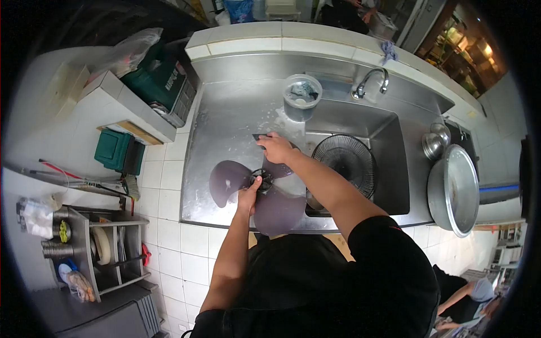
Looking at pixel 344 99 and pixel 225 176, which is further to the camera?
pixel 344 99

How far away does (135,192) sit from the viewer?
134.7cm

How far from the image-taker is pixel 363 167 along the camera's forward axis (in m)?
0.929

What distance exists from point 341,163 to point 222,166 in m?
0.672

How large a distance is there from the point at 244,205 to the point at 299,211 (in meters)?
0.185

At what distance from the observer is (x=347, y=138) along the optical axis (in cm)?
97.7

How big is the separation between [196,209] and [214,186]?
0.128 m

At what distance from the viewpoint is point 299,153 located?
0.490 metres

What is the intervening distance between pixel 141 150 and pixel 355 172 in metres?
1.885

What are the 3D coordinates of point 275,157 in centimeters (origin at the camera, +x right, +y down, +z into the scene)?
(2.6, -6.7, 54.9)

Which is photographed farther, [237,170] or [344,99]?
[344,99]

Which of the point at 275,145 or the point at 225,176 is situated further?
the point at 225,176

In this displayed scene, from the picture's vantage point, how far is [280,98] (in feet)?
2.307

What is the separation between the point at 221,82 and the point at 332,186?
0.699 m

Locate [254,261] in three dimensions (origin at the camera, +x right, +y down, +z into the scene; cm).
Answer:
(-10.1, 64.7, 124.4)

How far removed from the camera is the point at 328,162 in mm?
952

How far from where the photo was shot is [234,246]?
420mm

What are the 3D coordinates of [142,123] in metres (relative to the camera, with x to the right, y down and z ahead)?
(-1.001, -0.438, 1.064)

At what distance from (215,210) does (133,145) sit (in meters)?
1.322

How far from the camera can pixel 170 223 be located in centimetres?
134.8

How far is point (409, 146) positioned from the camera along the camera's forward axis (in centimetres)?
60.7
